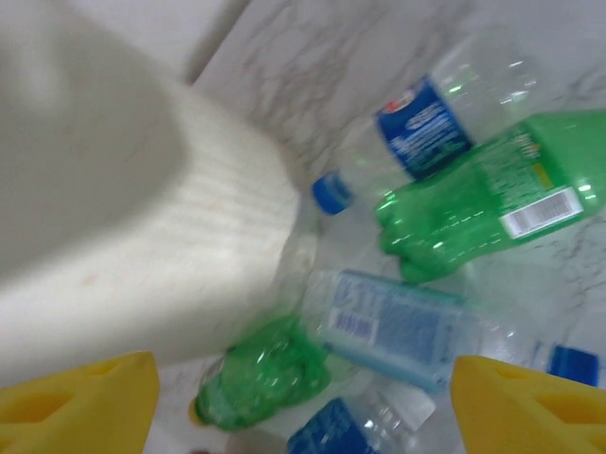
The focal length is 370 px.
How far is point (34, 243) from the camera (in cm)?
14.6
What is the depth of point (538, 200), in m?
0.178
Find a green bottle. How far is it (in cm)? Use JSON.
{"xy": [526, 183], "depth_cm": 17.8}
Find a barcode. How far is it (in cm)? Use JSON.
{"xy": [559, 207], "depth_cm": 17.8}
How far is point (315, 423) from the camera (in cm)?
22.9
